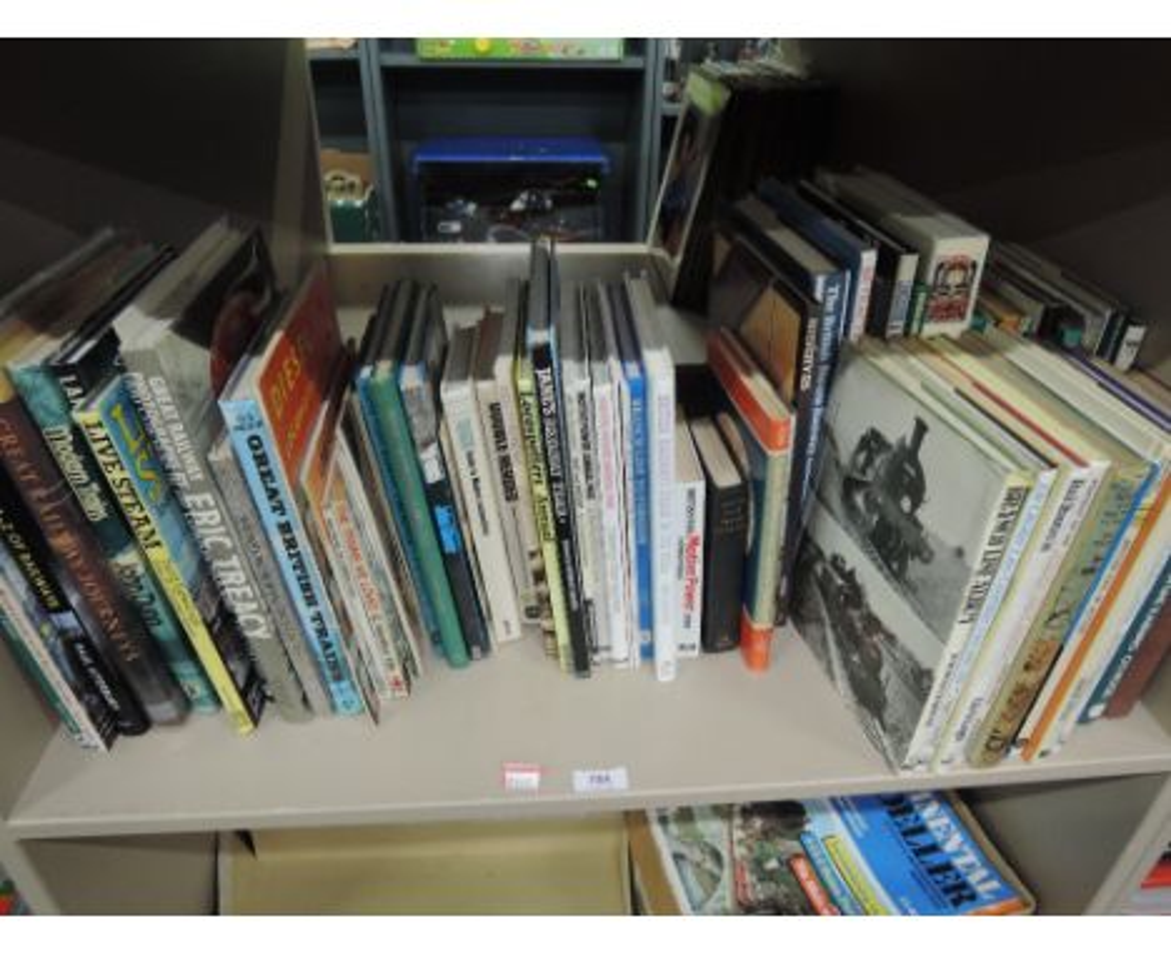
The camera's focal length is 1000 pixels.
Operator: What is the depth value of the steam train book cover at 889,551?
Robot: Approximately 0.612 m.
Operator: Quick one: depth of the hardcover book at 191,424?
Robot: I'd say 0.546 m.
Operator: the book leaning on shelf at 276,456 or the pile of magazines on lower shelf at 824,857 nearer to camera
Robot: The book leaning on shelf.
